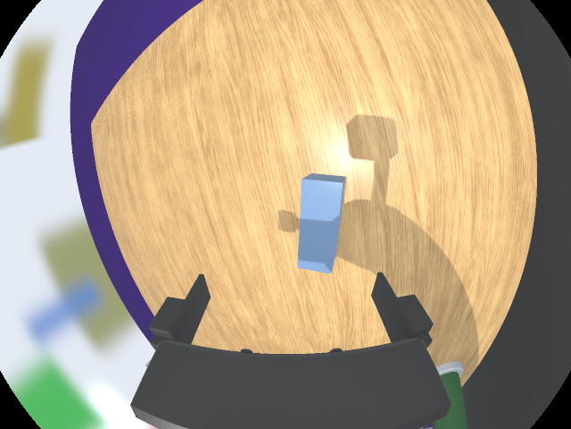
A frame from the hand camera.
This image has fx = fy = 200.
| the block at (319, 221) camera range | 20 cm. |
| the block at (319, 221) side relative to gripper (left/right) | Right. |
| the spot at pixel (205, 198) left-right relation to gripper | Left. |
| TCP advance needed to reach the spot at pixel (205, 198) | 20 cm. |
| sideways alignment to the spot at pixel (480, 282) | 29 cm to the right. |
| gap fingertips the spot at pixel (442, 183) | 21 cm. |
| EE-frame vertical error the spot at pixel (480, 282) | 8 cm down. |
| fingertip plane to the spot at pixel (480, 282) | 5 cm. |
